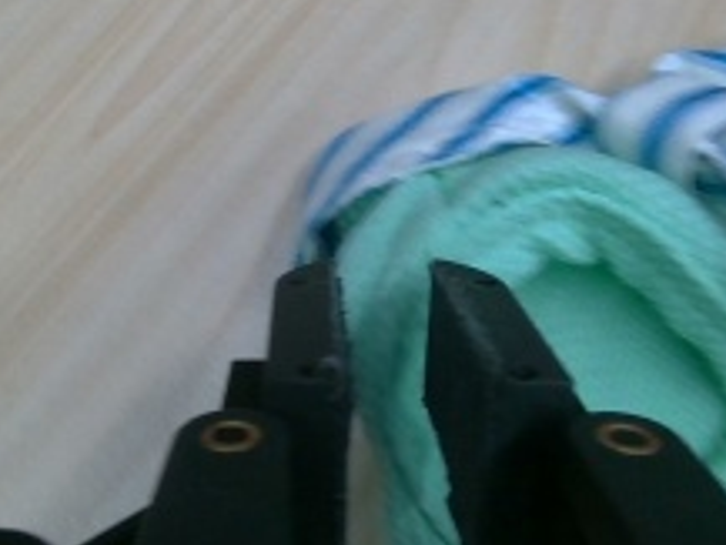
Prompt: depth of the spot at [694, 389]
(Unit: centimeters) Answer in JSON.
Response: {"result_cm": 12}

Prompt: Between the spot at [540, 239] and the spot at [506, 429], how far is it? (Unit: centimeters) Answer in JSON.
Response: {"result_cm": 5}

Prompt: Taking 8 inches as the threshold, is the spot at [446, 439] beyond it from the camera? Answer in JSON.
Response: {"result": false}

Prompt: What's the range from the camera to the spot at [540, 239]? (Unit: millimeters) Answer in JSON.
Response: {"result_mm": 124}

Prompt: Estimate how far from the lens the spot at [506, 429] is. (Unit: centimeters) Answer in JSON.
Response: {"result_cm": 8}

